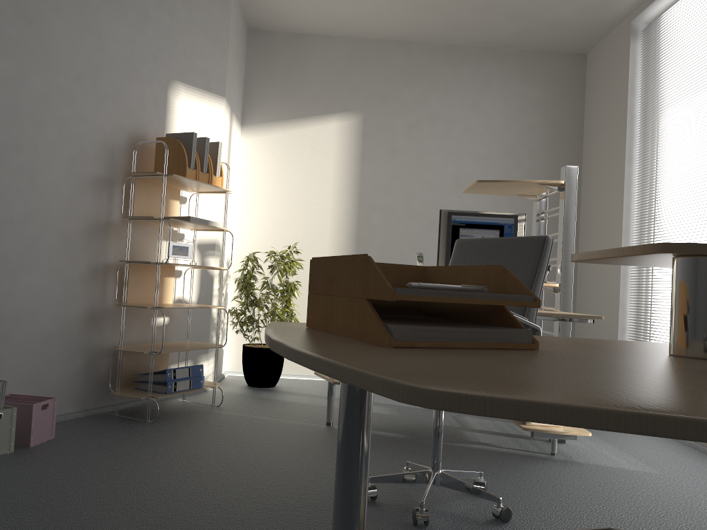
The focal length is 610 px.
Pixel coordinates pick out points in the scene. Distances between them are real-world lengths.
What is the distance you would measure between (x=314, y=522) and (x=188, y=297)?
8.00 ft

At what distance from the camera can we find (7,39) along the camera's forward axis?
2942mm

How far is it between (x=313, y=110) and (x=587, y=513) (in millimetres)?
3971

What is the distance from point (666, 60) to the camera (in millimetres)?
4197

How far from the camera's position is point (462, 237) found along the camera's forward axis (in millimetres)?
3702

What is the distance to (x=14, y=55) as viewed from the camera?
2.98 metres

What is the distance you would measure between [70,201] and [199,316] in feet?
4.29

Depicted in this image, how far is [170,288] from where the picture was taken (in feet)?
12.9

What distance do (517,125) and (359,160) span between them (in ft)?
4.69

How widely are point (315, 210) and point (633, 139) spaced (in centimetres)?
257

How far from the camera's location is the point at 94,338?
3.48m

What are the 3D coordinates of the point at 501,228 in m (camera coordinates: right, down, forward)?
(0.89, -0.22, 3.69)

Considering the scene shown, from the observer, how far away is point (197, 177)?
3.68 meters

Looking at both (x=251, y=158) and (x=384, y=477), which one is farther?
(x=251, y=158)

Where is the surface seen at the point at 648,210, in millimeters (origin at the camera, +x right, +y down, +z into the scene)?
(2174, -404, 4510)

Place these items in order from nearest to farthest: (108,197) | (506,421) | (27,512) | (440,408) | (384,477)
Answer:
1. (440,408)
2. (27,512)
3. (384,477)
4. (108,197)
5. (506,421)

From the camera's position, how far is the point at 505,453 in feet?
10.3

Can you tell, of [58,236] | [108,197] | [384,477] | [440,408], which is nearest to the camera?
[440,408]

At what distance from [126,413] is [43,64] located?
1.95 meters

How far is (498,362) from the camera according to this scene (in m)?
0.64

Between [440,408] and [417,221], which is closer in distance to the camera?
[440,408]

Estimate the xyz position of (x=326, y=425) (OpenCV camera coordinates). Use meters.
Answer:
(-0.15, 0.92, 3.52)

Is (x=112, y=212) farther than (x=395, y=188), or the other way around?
(x=395, y=188)
